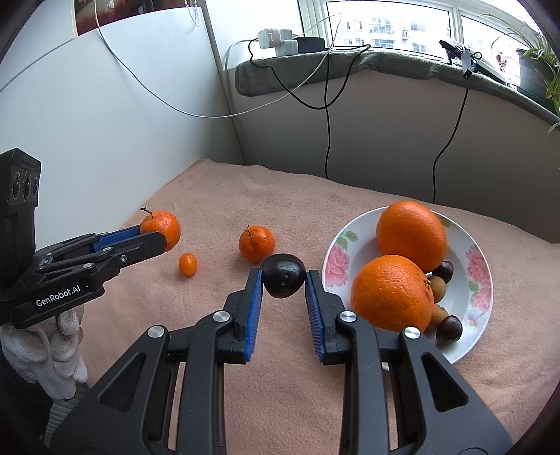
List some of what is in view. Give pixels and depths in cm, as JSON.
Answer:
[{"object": "dark round fruit", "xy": [283, 275], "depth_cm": 11.3}, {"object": "flowered plate", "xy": [336, 252], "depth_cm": 20.1}]

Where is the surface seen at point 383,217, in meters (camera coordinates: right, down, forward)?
(0.094, -0.003, 0.184)

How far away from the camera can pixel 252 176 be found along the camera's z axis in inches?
14.64

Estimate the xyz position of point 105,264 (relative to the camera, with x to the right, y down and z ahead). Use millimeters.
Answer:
(-107, 26, 97)

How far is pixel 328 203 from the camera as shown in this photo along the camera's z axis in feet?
0.953

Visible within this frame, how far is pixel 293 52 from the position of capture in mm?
352

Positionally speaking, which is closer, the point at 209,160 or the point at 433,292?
the point at 433,292

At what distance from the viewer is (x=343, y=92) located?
1.099 ft

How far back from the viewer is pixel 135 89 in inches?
10.83

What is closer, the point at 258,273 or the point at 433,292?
the point at 258,273

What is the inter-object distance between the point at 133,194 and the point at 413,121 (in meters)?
0.538

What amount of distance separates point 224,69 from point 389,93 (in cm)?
38.3

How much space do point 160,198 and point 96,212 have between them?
0.455 feet

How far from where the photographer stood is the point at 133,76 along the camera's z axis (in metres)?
0.256

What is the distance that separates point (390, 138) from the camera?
1.138 feet

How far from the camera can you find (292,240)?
0.257 meters

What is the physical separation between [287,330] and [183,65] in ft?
1.685

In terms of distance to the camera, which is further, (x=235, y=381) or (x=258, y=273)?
(x=235, y=381)
